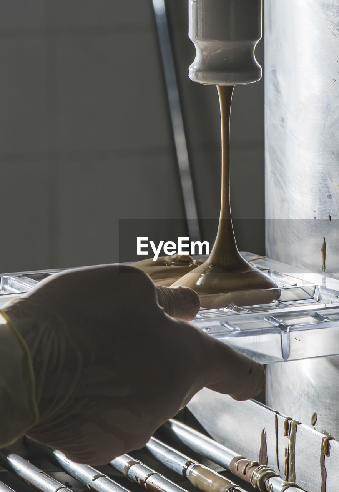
Along the viewing direction, how far away is the flowing chocolate, in millimeters? A rough figure will do. Don't use digits. nine hundred twenty millimetres
From where the camera is, is the surface at x=257, y=137 the more distant one compared to the surface at x=304, y=394? yes
Where along the depth axis is the surface at x=118, y=326, counting from the camera, in millimeters? A rough figure will do. Don't use digits. six hundred forty-one millimetres
